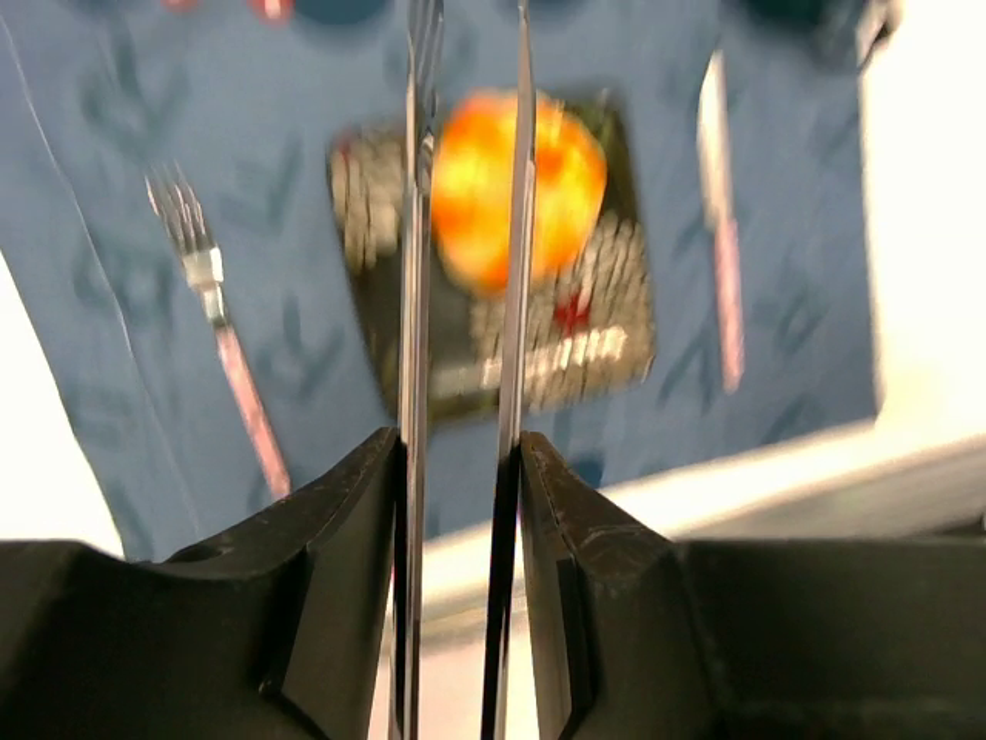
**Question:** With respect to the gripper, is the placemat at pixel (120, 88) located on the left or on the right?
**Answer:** left

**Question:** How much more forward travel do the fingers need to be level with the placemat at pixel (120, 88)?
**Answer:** 26.3cm

